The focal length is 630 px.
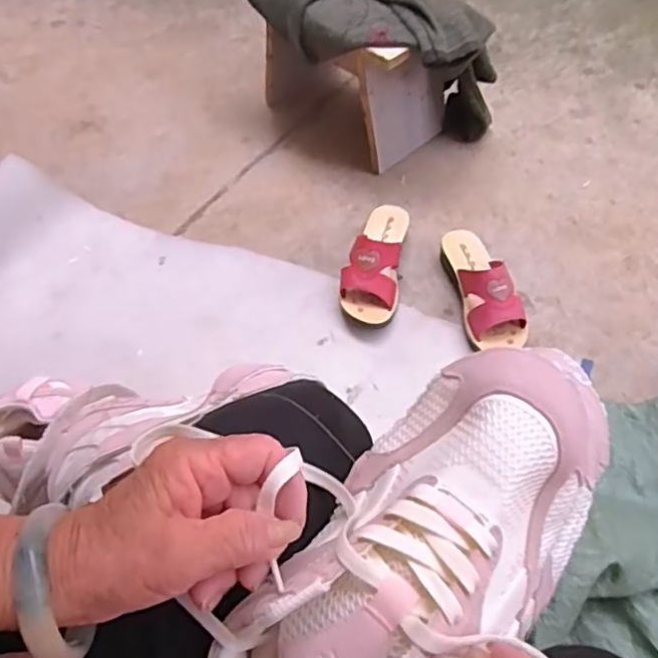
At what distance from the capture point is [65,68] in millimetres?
1360

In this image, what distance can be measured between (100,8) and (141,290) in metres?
0.870

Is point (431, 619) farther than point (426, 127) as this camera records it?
No

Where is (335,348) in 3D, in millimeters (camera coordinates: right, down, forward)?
(9, 29, 917)

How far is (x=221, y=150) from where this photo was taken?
3.750 feet

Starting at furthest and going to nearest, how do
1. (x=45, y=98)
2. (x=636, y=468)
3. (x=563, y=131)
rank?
(x=45, y=98), (x=563, y=131), (x=636, y=468)

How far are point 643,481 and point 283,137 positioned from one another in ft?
2.724

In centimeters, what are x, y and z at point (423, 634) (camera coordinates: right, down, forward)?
(3.9, 12.6, 25.4)

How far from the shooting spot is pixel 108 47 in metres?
1.394

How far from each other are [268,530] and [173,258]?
813mm

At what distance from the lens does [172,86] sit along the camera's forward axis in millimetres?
1302

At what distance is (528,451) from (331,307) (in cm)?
65.7

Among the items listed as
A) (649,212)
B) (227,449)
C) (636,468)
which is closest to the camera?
(227,449)

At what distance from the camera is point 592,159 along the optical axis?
1113 millimetres

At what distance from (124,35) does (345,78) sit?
528 millimetres

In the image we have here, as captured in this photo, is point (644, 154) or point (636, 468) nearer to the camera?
point (636, 468)

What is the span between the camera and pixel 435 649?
0.249m

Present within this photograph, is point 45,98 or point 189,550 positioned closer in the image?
point 189,550

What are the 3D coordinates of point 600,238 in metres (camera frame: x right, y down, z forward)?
(0.433, -0.143, 1.008)

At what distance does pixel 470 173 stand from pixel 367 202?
0.628 feet

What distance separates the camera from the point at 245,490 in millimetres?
285

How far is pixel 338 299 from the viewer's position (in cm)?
93.1

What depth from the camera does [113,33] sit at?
1.416 meters
